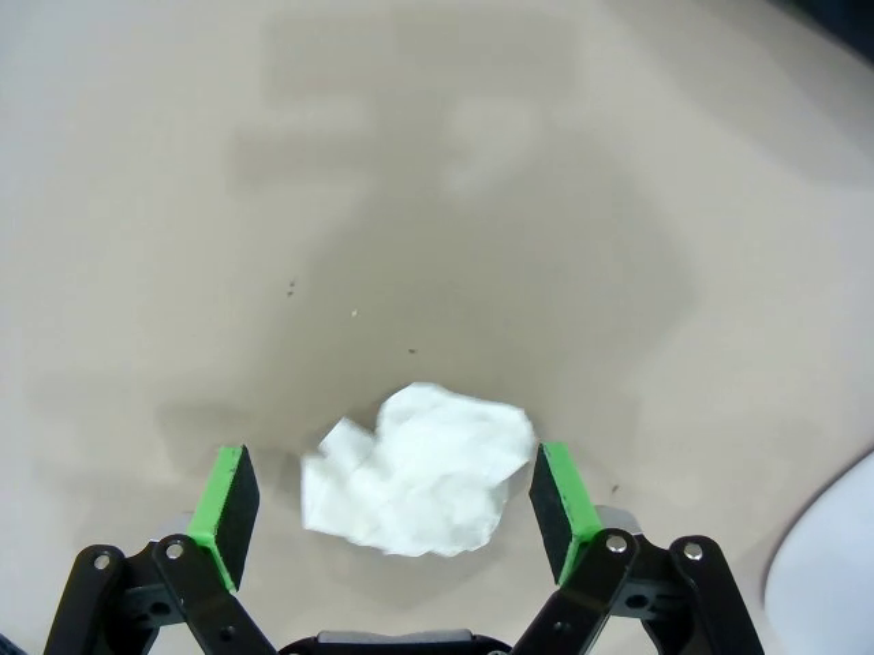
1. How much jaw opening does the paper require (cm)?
5.6
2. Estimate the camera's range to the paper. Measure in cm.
13.2
